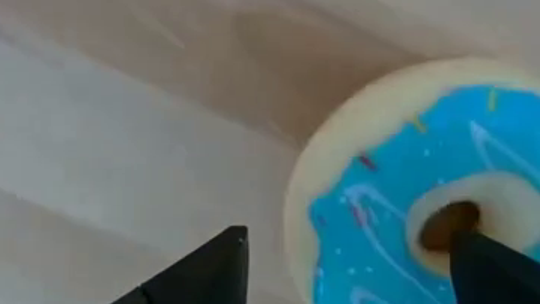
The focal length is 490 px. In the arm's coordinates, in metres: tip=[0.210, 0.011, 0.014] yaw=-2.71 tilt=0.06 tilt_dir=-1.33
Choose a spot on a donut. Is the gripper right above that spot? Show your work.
Donut: pixel (461, 148)
Going straight down, the gripper lands at: (352, 246)
Gap right in the picture ≈ 0.023 m
Gap up in the picture ≈ 0.024 m
Picture right, in the arm's axes = (cos(yaw), sin(yaw)) = (cos(-2.71), sin(-2.71)) = (-0.908, -0.418)
Picture up, in the arm's axes = (-sin(yaw), cos(yaw)) = (0.418, -0.908)
Move = gap right · picture right + gap up · picture up = 0.023 · (-0.908, -0.418) + 0.024 · (0.418, -0.908) = (-0.011, -0.031) m
New position = tip + move = (0.210, 0.011) + (-0.011, -0.031) = (0.199, -0.020) m
Distance to move = √((-0.011)² + (-0.031)²) = 0.033 m
Lined up (within 0.02 m)? 0.033 ≥ 0.02, so no
